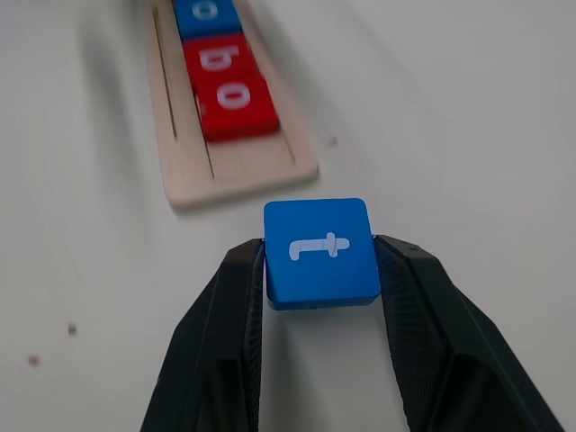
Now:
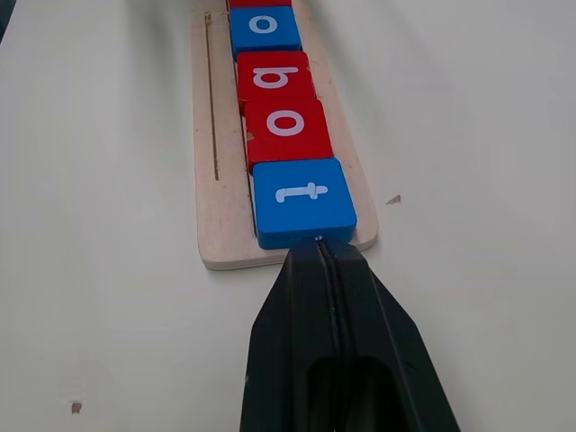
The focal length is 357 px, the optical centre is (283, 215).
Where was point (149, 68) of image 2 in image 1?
[109, 70]
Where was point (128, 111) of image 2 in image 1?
[94, 109]
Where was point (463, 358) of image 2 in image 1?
hidden
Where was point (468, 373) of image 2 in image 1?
hidden
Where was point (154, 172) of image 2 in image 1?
[124, 158]
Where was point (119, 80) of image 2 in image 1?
[82, 83]
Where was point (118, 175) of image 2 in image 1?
[91, 164]
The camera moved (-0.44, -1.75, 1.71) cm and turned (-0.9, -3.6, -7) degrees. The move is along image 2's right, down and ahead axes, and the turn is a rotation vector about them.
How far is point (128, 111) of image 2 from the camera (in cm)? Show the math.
Match in image 1: (94, 109)
Lens distortion: small
With the camera's turn undone = (94, 109) rotated by (0.9, 3.6, 7) degrees = (135, 86)
Parallax in y = 86 - 111 = -25 px
Pixels from centre = 86 - 215 = -129 px
Depth = (focal length · move down - pixels from centre · move ahead) / parallax = (357 · (-1.75) - (-129) · 1.71) / (-25) = (-624.75 - (-220.59)) / (-25) = -404.16 / (-25) = 16.2 cm
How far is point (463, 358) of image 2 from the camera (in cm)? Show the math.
Match in image 1: hidden, so can't triangulate
Depth ≈ 10.8 cm
